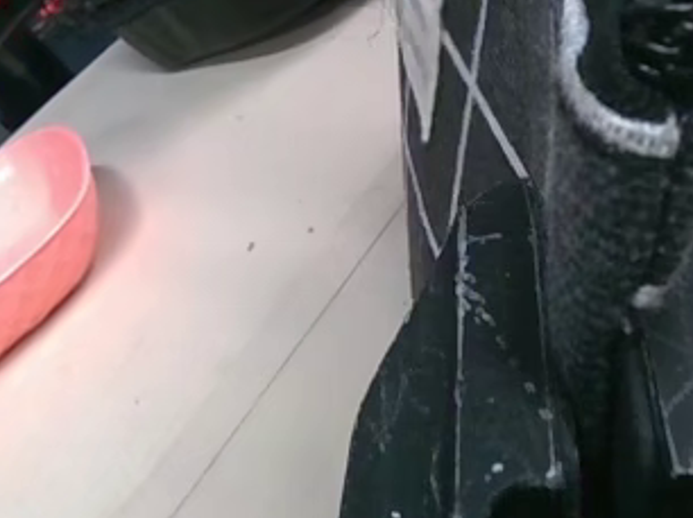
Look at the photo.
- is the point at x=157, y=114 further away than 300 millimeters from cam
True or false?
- true
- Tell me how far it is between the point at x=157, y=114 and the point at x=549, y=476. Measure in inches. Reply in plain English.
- The point at x=157, y=114 and the point at x=549, y=476 are 16.9 inches apart.
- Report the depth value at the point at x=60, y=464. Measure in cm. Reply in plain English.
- In camera coordinates, the point at x=60, y=464 has a depth of 27.2 centimeters.
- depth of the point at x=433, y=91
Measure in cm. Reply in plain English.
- The distance from the camera to the point at x=433, y=91 is 14.6 centimeters.
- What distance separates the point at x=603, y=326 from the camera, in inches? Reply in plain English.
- The point at x=603, y=326 appears at a camera distance of 2.5 inches.
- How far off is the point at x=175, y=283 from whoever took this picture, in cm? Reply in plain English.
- From where the picture was taken, the point at x=175, y=283 is about 31.4 centimeters away.
